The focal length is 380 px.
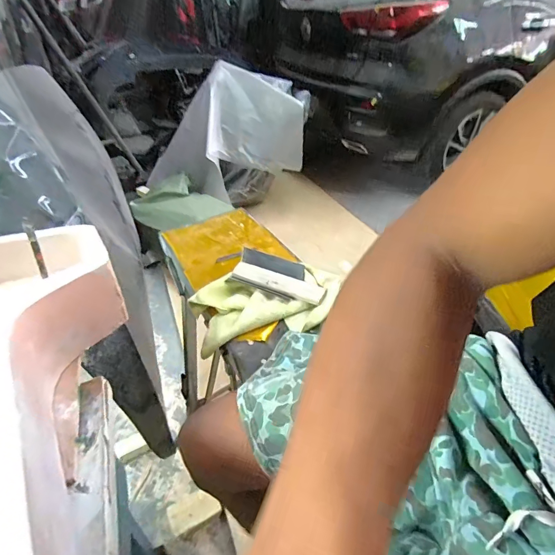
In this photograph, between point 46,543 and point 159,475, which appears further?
point 159,475

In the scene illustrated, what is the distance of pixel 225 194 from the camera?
2350mm

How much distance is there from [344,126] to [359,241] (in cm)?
86.0

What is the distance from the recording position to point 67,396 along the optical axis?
550mm

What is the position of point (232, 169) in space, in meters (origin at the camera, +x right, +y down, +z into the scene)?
(-0.266, -0.637, 2.255)

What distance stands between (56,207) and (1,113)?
267 millimetres

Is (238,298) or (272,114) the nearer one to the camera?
(238,298)

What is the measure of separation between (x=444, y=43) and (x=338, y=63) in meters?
0.652

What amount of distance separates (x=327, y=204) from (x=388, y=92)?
76.3cm

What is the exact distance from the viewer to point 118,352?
3.103ft

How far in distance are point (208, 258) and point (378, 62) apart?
6.219ft

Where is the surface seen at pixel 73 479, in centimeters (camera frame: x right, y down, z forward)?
(-24.5, 24.2, 45.7)

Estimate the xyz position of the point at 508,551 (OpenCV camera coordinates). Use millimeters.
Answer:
(192, 227, 317)

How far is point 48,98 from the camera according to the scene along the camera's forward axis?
146.9 cm

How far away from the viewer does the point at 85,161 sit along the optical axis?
1.503 meters

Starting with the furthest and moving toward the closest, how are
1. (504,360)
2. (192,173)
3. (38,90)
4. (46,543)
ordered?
(192,173)
(38,90)
(504,360)
(46,543)

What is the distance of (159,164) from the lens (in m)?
2.305

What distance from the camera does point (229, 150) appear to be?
85.49 inches

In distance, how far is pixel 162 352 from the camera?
1563 millimetres

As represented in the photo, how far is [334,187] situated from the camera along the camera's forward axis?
268.6 cm

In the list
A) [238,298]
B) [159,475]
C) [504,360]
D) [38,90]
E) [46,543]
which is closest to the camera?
[46,543]

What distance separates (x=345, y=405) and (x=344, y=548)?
0.055m

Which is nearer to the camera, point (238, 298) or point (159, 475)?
point (238, 298)
